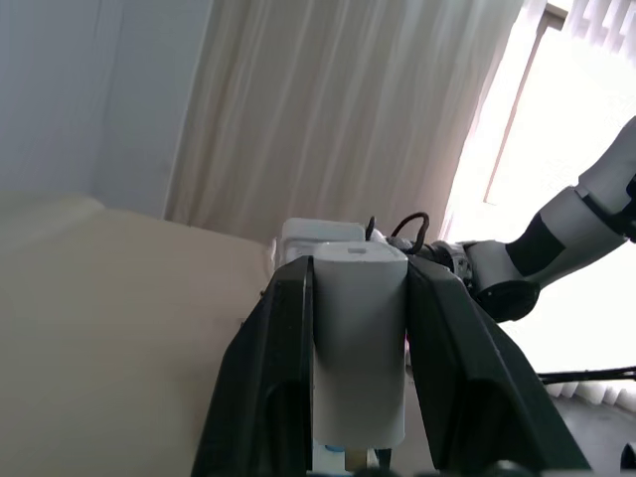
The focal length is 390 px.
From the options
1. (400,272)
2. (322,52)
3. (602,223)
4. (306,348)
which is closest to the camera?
(306,348)

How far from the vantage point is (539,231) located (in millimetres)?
343

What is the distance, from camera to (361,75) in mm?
1267

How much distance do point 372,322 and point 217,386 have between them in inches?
1.58

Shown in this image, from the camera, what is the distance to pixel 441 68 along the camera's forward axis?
128.3 cm

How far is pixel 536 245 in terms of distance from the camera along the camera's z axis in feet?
1.13

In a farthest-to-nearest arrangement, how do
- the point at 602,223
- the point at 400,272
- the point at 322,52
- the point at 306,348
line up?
the point at 322,52, the point at 602,223, the point at 400,272, the point at 306,348

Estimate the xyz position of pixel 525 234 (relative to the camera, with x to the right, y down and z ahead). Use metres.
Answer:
(0.188, -0.006, 0.361)

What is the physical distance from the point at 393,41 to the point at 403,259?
1.34 m

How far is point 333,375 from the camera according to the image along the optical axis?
9.5 centimetres

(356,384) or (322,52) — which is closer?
(356,384)

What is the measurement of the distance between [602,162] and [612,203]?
35 mm

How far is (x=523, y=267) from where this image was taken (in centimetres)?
35.0

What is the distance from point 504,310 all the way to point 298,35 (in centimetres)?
114.9

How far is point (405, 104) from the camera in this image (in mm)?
1310

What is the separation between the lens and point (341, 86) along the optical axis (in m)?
1.28

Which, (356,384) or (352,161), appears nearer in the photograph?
(356,384)

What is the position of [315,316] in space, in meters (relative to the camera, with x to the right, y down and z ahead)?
(-0.001, 0.018, 0.093)

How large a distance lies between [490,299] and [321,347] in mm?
313

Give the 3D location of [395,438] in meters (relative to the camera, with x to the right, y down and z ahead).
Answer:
(0.019, 0.049, 0.097)

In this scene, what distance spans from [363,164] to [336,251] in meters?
1.28

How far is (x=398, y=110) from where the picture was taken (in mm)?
1315

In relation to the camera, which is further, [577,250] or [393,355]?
[577,250]
